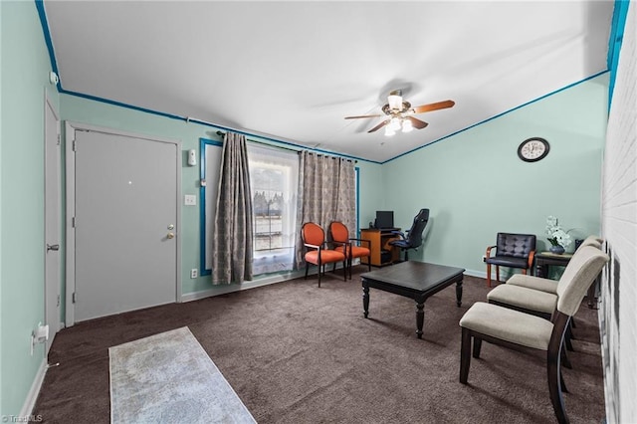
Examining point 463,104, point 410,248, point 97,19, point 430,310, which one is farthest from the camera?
point 410,248

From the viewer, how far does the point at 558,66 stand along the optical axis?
10.1ft

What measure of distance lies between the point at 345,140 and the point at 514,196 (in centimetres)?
286

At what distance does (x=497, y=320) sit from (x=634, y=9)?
160cm

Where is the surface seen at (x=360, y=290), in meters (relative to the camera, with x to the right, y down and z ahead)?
(0.61, 1.14, 3.74)

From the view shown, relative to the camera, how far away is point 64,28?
6.05ft

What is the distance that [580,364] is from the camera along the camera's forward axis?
1.95 meters

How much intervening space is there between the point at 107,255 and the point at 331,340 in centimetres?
250

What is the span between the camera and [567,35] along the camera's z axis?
2.51m

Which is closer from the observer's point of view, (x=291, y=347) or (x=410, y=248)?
(x=291, y=347)

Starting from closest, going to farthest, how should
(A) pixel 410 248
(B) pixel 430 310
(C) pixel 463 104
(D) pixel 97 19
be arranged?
(D) pixel 97 19
(B) pixel 430 310
(C) pixel 463 104
(A) pixel 410 248

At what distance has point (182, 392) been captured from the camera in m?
1.64

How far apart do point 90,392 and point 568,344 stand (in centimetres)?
365

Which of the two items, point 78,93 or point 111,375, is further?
point 78,93

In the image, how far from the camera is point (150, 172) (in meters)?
2.98

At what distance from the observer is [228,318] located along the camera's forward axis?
2.75m

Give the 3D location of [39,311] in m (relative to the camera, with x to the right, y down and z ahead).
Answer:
(-1.93, 0.68, 1.78)

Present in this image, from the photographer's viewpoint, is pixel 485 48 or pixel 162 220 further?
pixel 162 220

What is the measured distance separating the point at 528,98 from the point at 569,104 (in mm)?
528

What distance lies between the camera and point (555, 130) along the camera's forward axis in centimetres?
376

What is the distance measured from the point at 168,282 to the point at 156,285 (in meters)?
0.12

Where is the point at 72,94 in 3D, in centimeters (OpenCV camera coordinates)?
(-244, -117, 255)

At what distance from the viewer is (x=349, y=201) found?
5148 mm
